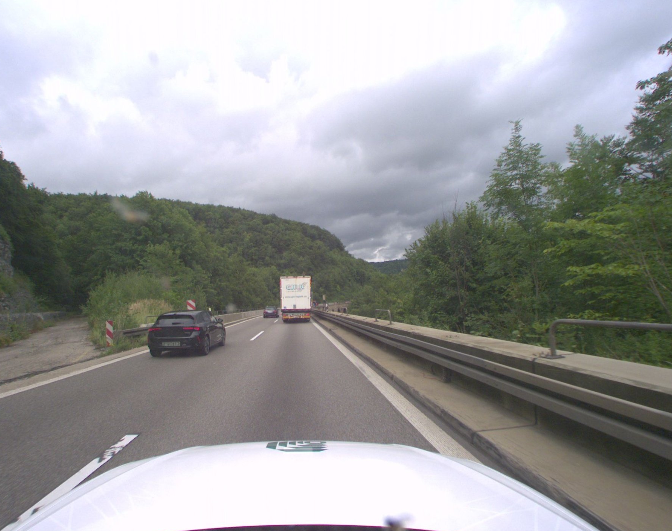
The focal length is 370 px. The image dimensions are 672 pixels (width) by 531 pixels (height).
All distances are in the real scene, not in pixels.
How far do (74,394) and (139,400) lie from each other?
1.72 m

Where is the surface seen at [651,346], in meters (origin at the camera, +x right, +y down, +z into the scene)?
(6.27, 1.65, 8.10)

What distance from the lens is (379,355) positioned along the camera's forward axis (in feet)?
32.5

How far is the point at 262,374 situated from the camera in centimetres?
812

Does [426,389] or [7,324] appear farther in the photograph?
[7,324]

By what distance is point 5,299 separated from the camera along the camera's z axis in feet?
129

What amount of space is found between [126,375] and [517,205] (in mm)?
11877

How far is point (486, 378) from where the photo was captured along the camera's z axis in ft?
15.6

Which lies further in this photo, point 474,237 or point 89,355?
point 474,237

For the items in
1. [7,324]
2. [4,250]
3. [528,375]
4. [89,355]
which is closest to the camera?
[528,375]

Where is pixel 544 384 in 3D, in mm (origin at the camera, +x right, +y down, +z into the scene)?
(1938, 1120, 3635)

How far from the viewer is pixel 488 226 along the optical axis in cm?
1832

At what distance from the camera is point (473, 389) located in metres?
5.42

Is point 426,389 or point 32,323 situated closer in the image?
point 426,389

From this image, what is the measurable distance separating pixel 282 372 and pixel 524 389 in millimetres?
5455

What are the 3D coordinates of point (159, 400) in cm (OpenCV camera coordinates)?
(-302, 227, 573)

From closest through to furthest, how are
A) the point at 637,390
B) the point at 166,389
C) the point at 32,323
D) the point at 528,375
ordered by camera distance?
1. the point at 637,390
2. the point at 528,375
3. the point at 166,389
4. the point at 32,323

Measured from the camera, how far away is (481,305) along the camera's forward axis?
15.7m

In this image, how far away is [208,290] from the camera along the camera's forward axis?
164ft

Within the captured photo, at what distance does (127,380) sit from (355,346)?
7.04m

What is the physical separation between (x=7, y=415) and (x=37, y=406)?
0.56m

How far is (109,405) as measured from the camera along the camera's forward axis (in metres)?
5.42

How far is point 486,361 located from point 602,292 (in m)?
9.96
